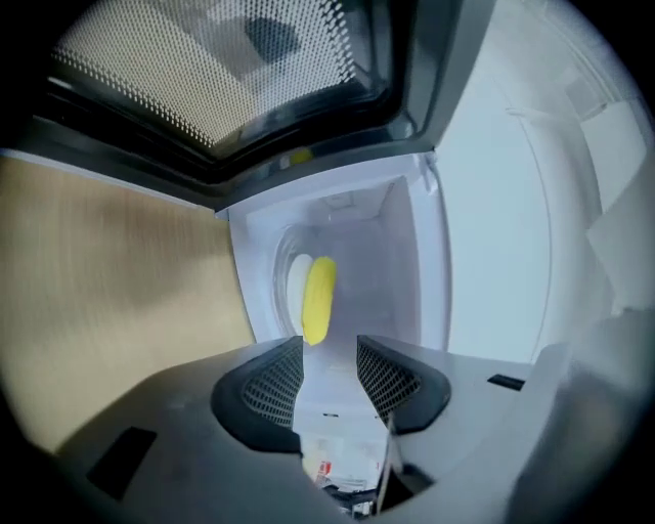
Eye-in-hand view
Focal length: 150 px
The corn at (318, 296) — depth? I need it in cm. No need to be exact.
24 cm
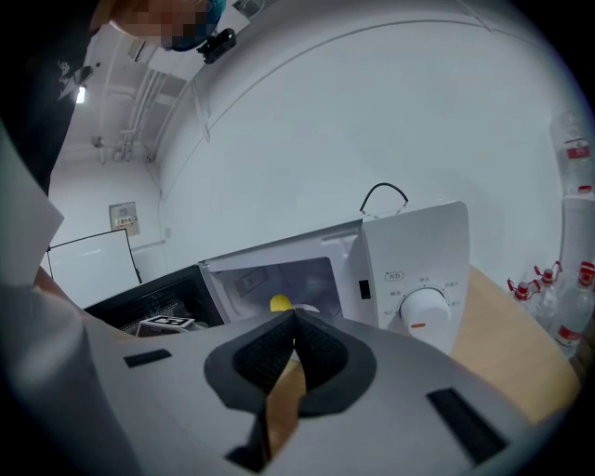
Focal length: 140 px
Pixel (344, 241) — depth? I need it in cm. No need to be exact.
13 cm
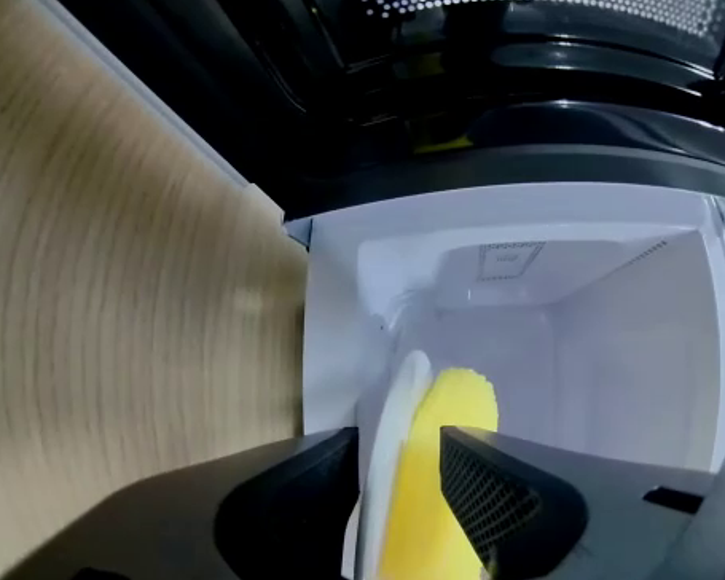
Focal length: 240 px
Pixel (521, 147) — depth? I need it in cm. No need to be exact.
6 cm
